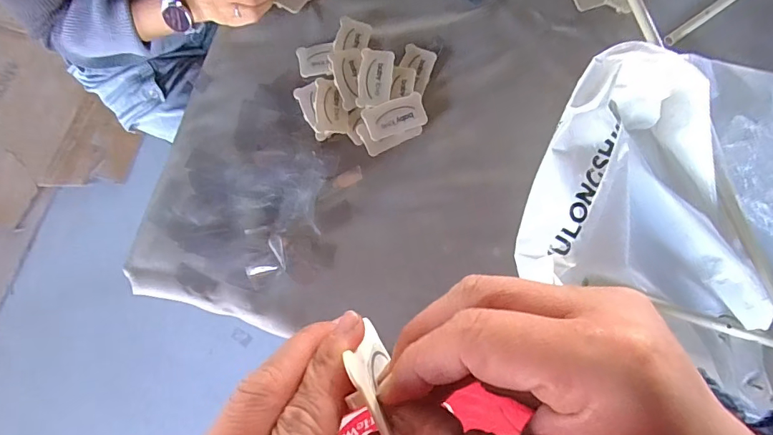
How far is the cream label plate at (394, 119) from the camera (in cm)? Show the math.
Edges: (366, 127), (423, 107)
True size: about 7.5 cm
Size in the image = sqrt((423 - 366)^2 + (127 - 107)^2) = 60 px
Focal length: about 460 px
Depth = focal length * true size / size in the image = 460 * 7.5 / 60 = 57.5 cm
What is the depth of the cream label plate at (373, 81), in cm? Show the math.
Edges: (378, 50), (371, 106)
True size: about 7.1 cm
Size in the image = sqrt((378 - 371)^2 + (106 - 50)^2) = 56 px
Depth = focal length * true size / size in the image = 460 * 7.1 / 56 = 58.3 cm
